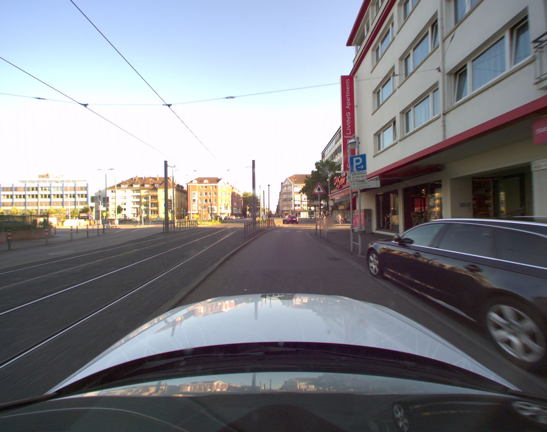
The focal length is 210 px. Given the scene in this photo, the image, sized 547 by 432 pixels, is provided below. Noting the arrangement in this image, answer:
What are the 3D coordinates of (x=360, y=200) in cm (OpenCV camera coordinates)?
(671, -118, 1627)

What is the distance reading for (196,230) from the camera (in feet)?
68.5

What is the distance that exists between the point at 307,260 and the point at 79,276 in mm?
6162

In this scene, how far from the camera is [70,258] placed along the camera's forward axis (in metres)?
7.94

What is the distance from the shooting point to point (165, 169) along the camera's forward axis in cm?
1912

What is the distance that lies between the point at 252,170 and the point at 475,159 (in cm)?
1555

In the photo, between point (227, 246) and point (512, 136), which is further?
point (227, 246)

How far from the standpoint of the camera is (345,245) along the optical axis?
991 cm

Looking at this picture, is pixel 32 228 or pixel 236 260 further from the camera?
pixel 32 228

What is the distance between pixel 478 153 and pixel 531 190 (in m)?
2.00

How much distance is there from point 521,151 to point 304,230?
1493 cm

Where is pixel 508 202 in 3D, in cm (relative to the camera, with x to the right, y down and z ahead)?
(909, -51, 812)

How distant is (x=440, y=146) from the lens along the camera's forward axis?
6.31 m

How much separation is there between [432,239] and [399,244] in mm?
745

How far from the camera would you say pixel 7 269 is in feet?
20.4

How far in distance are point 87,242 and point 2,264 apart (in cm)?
647

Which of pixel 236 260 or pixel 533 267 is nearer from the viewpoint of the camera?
pixel 533 267

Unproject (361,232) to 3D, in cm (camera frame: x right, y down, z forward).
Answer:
(635, 120, 1533)

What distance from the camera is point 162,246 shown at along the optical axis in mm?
10064

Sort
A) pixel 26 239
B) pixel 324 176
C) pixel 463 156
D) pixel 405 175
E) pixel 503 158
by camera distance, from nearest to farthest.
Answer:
pixel 503 158
pixel 463 156
pixel 405 175
pixel 26 239
pixel 324 176

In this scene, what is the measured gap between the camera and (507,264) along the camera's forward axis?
220cm

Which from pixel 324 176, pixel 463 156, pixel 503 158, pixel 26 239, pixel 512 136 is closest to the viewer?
pixel 512 136

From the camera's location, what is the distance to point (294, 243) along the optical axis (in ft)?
37.2
